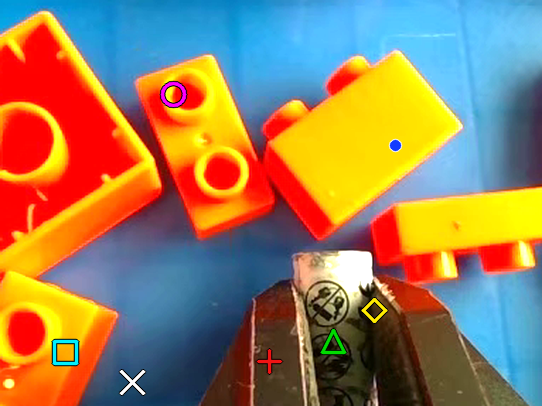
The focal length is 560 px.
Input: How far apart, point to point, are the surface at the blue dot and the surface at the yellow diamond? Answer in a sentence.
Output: The distance is about 1.2 inches.
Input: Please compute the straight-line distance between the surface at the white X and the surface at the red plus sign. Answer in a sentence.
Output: It comes to 1.5 inches.
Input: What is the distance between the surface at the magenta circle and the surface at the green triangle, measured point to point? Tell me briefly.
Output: Around 2.1 inches.
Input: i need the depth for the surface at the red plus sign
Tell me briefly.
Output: Looks like 2.8 inches.
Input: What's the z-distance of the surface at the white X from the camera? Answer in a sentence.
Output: The depth is 3.9 inches.
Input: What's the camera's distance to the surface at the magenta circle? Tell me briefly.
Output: Depth: 4.1 inches.
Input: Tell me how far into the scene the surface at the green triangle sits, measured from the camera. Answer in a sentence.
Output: The surface at the green triangle sits about 3.6 inches away.
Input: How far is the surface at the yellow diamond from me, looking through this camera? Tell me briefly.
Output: Estimated at 3.6 inches.
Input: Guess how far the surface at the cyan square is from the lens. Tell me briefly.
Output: Around 3.3 inches.
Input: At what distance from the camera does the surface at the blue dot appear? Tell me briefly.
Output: 4.0 inches, roughly.
